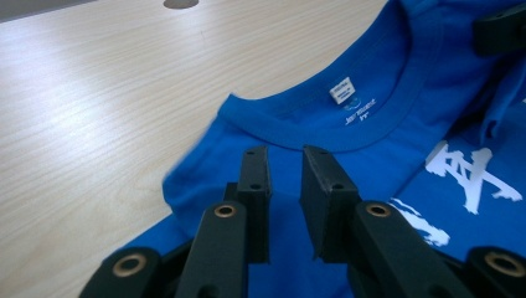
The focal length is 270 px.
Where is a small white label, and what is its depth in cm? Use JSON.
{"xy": [343, 91], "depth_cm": 19.2}
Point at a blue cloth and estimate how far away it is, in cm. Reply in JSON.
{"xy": [414, 71], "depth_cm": 18.2}
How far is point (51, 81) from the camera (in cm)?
25.0
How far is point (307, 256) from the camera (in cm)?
11.7
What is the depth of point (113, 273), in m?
0.055
